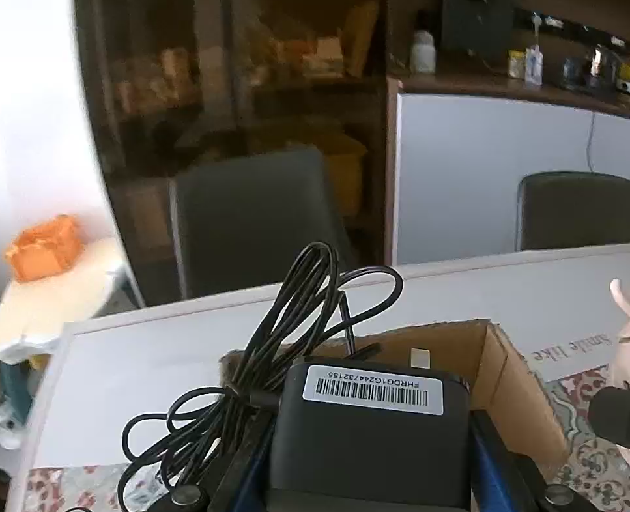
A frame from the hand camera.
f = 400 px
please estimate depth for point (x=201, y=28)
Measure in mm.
945
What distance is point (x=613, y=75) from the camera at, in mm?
1065
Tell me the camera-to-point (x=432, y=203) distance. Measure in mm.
1109
